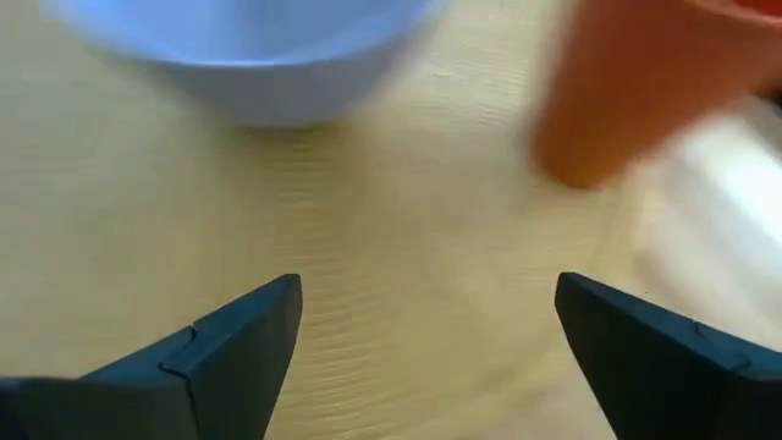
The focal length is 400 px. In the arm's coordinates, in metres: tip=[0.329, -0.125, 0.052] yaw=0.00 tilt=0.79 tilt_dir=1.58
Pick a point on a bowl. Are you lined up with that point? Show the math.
Bowl: at (273, 72)
Spot straight below the gripper: (422, 325)
Offset right in the picture ≈ -0.045 m
Offset up in the picture ≈ 0.055 m
Picture right, in the arm's axes = (cos(yaw), sin(yaw)) = (cos(0.00), sin(0.00)) = (1.000, 0.000)
Picture up, in the arm's axes = (-sin(yaw), cos(yaw)) = (0.000, 1.000)
Move = offset right × picture right + offset up × picture up = -0.045 × (1.000, 0.000) + 0.055 × (0.000, 1.000) = (-0.045, 0.055) m
Goal = tip + move = (0.329, -0.125) + (-0.045, 0.055) = (0.284, -0.070) m
Length of the move = √((-0.045)² + 0.055²) = 0.071 m
Lined up (within 0.02 m)? 0.071 ≥ 0.02, so no
